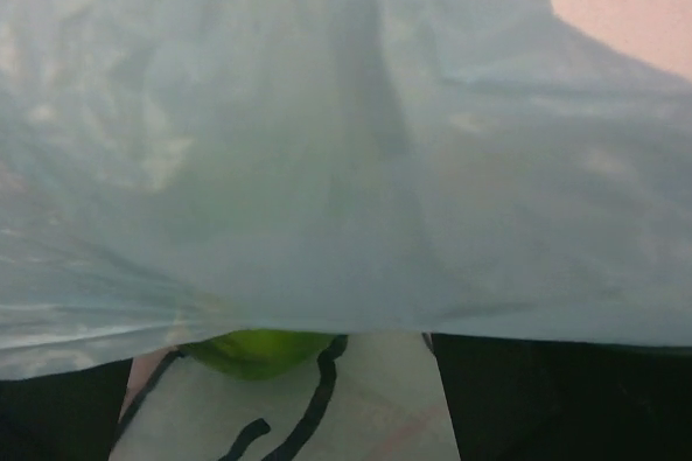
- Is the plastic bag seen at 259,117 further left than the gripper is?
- yes
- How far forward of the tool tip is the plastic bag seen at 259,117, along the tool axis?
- about 6.8 cm
